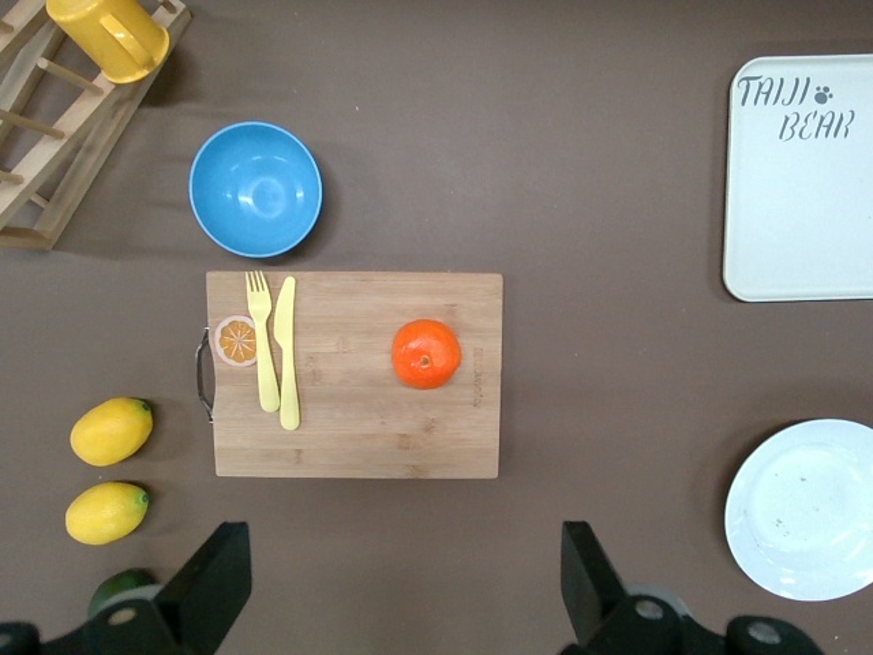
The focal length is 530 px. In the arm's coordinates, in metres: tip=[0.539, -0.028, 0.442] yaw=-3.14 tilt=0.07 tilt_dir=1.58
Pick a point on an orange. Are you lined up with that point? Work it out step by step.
Orange: pixel (426, 348)
Where the gripper would land: (430, 335)
Offset right in the image ≈ -0.005 m
Offset up in the image ≈ -0.013 m
Image right, in the arm's axes = (cos(yaw), sin(yaw)) = (cos(-3.14), sin(-3.14)) = (-1.000, -0.002)
Image up, in the arm's axes = (-sin(yaw), cos(yaw)) = (0.002, -1.000)
Move = offset right * image right + offset up * image up = -0.005 * (-1.000, -0.002) + (-0.013) * (0.002, -1.000) = (0.005, 0.013) m
Target = tip + move = (0.539, -0.028) + (0.005, 0.013) = (0.544, -0.015) m
Length of the move = sqrt(0.005^2 + 0.013^2) = 0.014 m
Lined up (within 0.02 m)? 0.014 < 0.02, so yes
